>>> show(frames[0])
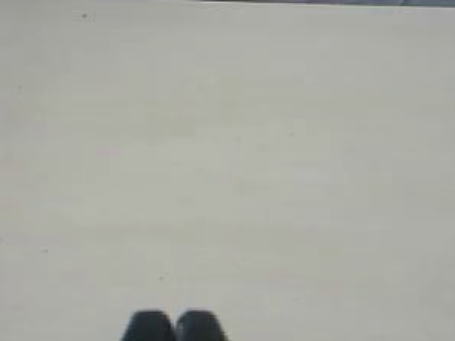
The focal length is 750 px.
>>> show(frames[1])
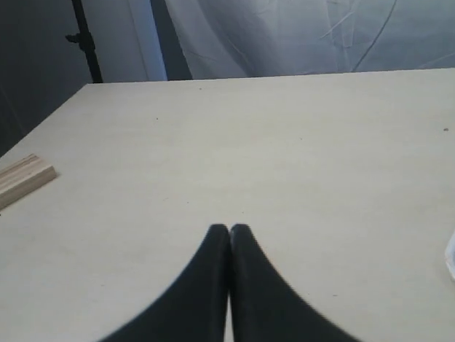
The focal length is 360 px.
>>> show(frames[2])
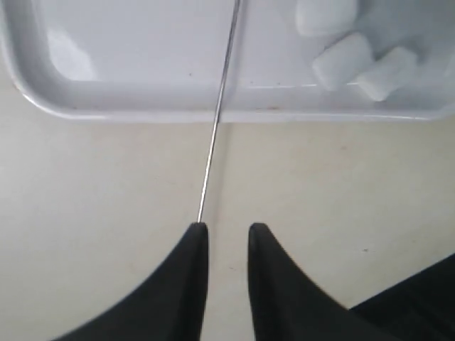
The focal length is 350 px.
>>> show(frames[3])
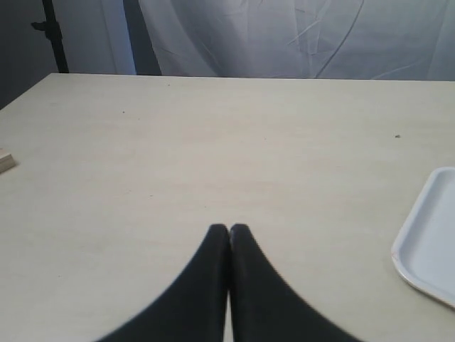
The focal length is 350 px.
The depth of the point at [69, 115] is 54.4 cm.
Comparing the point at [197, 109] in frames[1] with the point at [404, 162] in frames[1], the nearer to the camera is the point at [404, 162] in frames[1].
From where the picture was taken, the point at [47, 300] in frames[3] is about 28.5 cm away.
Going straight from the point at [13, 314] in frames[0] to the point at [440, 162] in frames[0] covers 26.2 cm.
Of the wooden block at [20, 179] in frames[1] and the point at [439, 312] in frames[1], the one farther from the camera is the wooden block at [20, 179] in frames[1].
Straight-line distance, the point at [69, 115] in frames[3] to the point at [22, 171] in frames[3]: 14.0 cm.
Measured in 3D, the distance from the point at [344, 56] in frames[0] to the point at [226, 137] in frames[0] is 14.6 cm.
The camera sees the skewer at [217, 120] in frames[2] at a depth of 20.7 cm.
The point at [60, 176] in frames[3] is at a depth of 41.8 cm.
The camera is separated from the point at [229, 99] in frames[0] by 51.9 cm.
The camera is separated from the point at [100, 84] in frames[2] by 19.1 cm.
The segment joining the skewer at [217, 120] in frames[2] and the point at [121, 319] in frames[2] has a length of 15.3 cm.
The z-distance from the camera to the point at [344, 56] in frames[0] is 57.5 cm.
